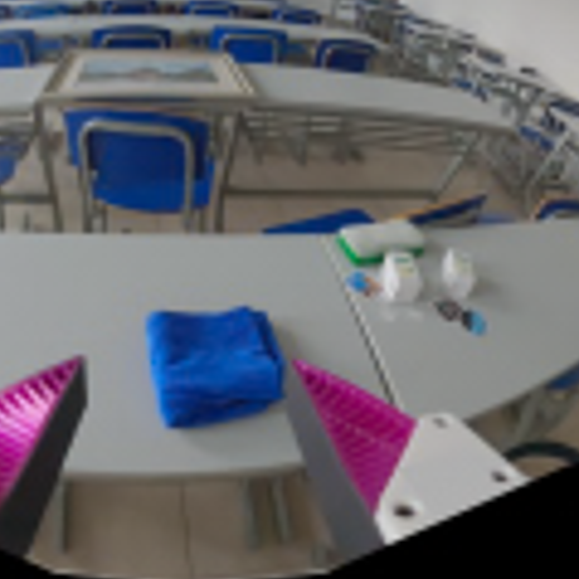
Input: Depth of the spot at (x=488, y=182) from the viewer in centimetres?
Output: 300.2 cm
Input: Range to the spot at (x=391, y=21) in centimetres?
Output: 435.7 cm
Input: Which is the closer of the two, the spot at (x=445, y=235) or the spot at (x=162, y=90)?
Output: the spot at (x=445, y=235)
